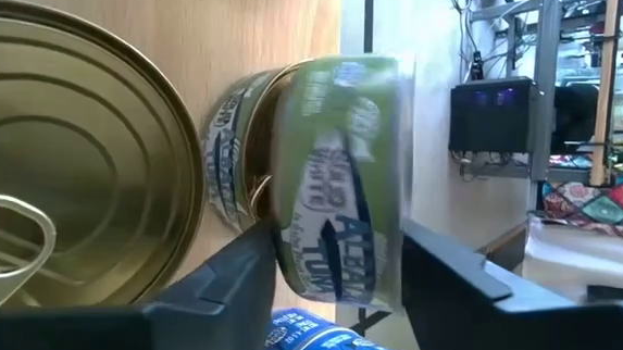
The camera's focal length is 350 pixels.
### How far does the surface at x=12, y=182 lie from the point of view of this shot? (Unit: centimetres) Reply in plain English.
The surface at x=12, y=182 appears at a camera distance of 7.8 centimetres.

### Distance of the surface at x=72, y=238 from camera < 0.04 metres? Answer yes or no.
no

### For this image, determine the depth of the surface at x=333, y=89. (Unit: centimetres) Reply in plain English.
The distance between the lens and the surface at x=333, y=89 is 8.6 centimetres.

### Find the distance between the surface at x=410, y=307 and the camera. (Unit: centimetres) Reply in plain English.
The surface at x=410, y=307 lies at roughly 9.1 centimetres from the camera.

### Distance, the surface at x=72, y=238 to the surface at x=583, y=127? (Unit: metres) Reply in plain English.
As the crow flies, the surface at x=72, y=238 to the surface at x=583, y=127 is 3.259 metres.

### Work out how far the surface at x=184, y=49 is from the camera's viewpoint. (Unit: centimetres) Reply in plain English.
In camera coordinates, the surface at x=184, y=49 has a depth of 13.7 centimetres.

